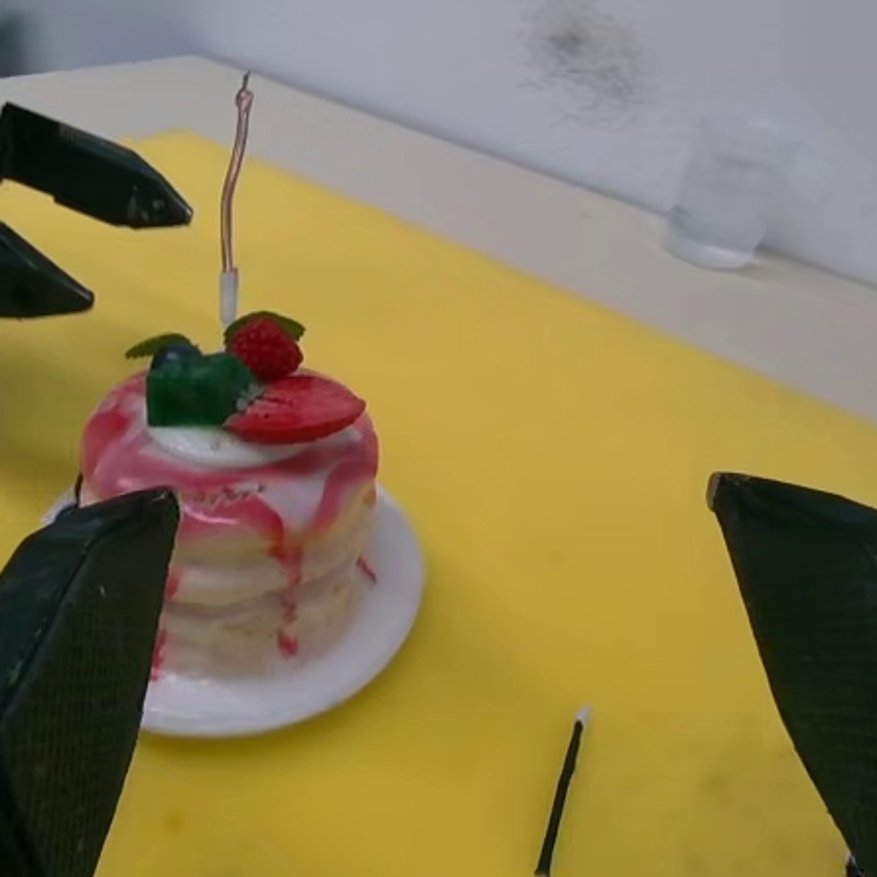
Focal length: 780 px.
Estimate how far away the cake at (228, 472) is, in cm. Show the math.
True span ≈ 8.6 cm
Opposite edges: (198, 350), (277, 667)
Span in pixels = √((277 - 198)² + (667 - 350)²) = 327 px
Distance from the camera = focal length × true span / span in pixels = 780 × 8.6 / 327 = 20.5 cm
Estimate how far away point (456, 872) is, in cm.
18.3
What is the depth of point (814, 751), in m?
0.079
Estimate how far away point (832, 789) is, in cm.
7.6
